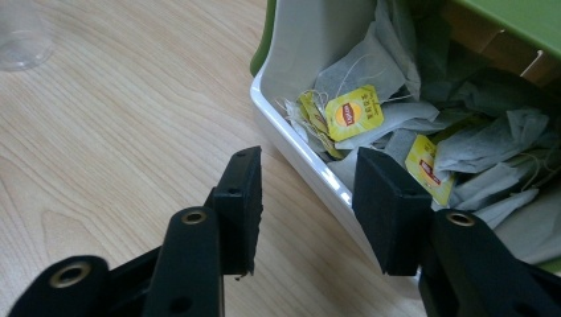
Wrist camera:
**Ranking the yellow tag @ (353, 110) and the cup @ (25, 42) by distance from the camera, which comes out farther?**
cup

**From this vantage point, how far off is the tea bag @ (367, 68)? I need it in inches. Leave out the unit.**
6

**What distance separates the tea bag @ (367, 68) from the yellow tag @ (353, 110)? I need it in inches. Leave out the unit.**
1

